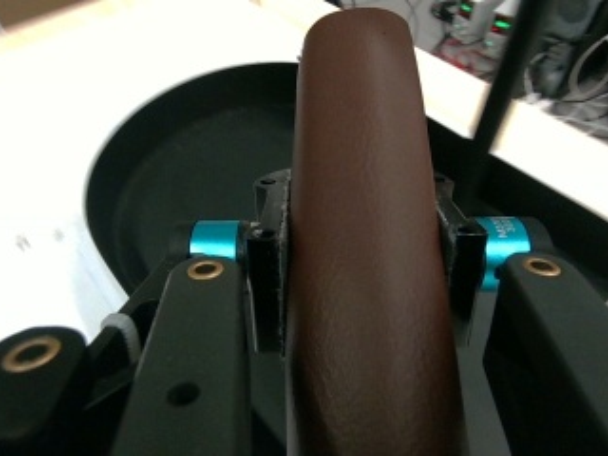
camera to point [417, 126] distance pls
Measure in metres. In camera coordinates, point [417, 126] has a depth of 0.103 m.
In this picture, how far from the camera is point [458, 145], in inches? The z-distance from the camera to point [458, 145] is 7.4 in.
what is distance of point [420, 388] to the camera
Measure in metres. Measured from the camera, point [420, 388] is 0.076 m away.
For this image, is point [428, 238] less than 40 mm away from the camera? Nope.
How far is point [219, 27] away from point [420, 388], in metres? From point [219, 27] to point [420, 388] it is 0.321 m.
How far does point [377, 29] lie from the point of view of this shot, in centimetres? The camera is separated from point [377, 29] by 11.5 cm.
